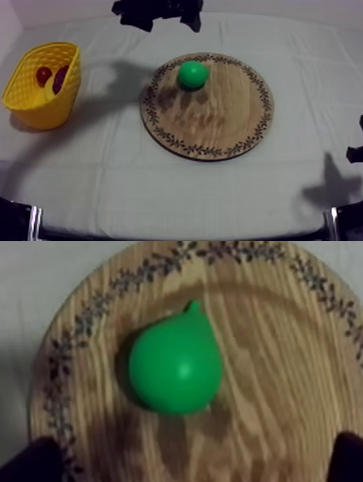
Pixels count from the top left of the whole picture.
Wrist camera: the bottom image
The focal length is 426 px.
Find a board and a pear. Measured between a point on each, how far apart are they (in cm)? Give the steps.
Board: pixel (280, 401), depth ≈ 36.2 cm
Pear: pixel (173, 363), depth ≈ 30.6 cm
Difference across the image ≈ 9.8 cm
Depth difference = 36.2 - 30.6 = 5.6 cm
Straight-line distance = √(difference across the image² + depth difference²) = √(9.8² + 5.6²) = 11.3 cm
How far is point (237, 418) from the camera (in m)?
0.353
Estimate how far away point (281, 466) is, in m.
0.354
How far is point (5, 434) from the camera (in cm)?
31.7
